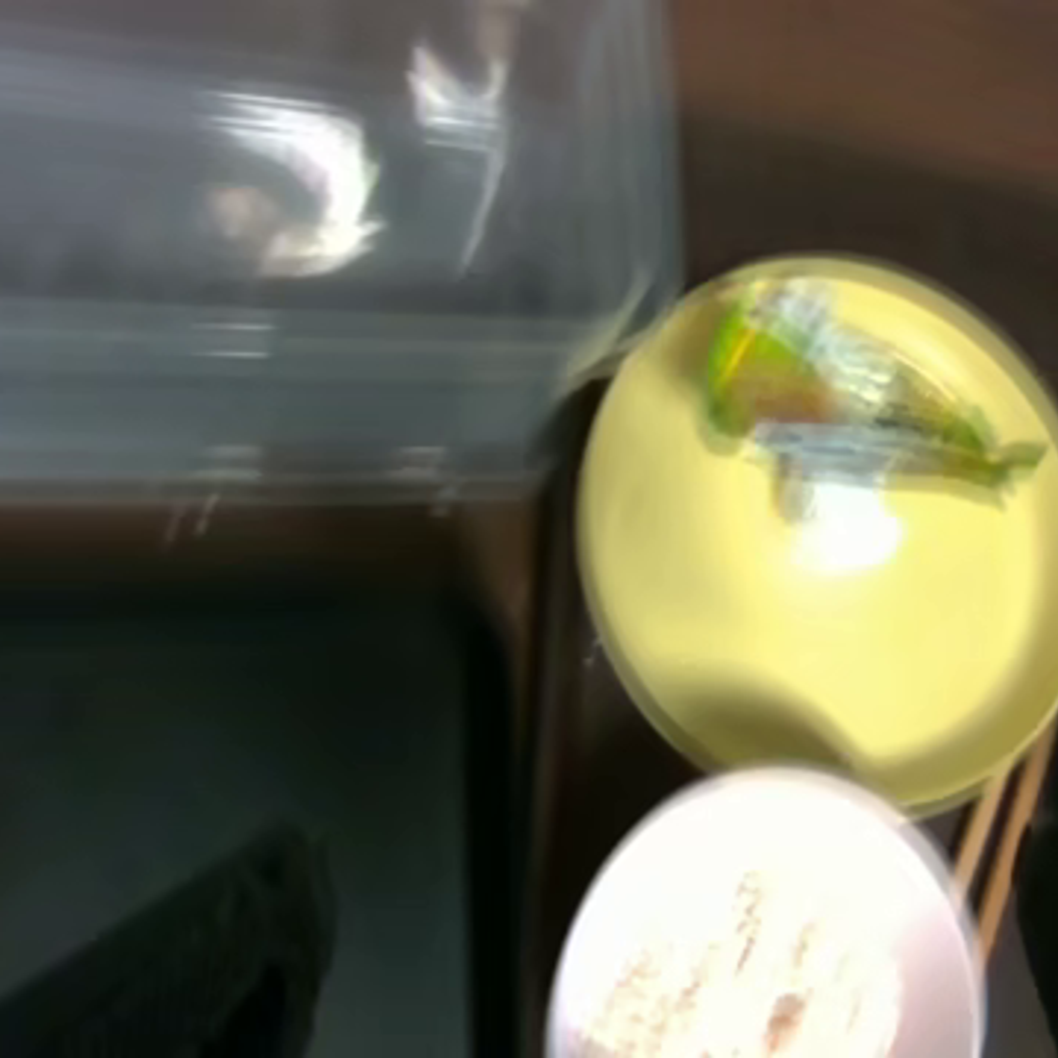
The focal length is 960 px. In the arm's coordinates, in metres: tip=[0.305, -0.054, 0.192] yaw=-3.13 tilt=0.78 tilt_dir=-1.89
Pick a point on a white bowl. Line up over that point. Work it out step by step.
White bowl: pixel (783, 818)
Going straight down, the gripper lands at: (452, 822)
Gap right in the picture ≈ 0.092 m
Gap up in the picture ≈ 0.002 m
Picture right, in the arm's axes = (cos(yaw), sin(yaw)) = (cos(-3.13), sin(-3.13)) = (-1.000, -0.012)
Picture up, in the arm's axes = (-sin(yaw), cos(yaw)) = (0.012, -1.000)
Move = gap right × picture right + gap up × picture up = 0.092 × (-1.000, -0.012) + 0.002 × (0.012, -1.000) = (-0.092, -0.003) m
Goal = tip + move = (0.305, -0.054) + (-0.092, -0.003) = (0.213, -0.057) m
Distance to move = √((-0.092)² + (-0.003)²) = 0.092 m
Lined up already (within 0.02 m)? 0.092 ≥ 0.02, so no
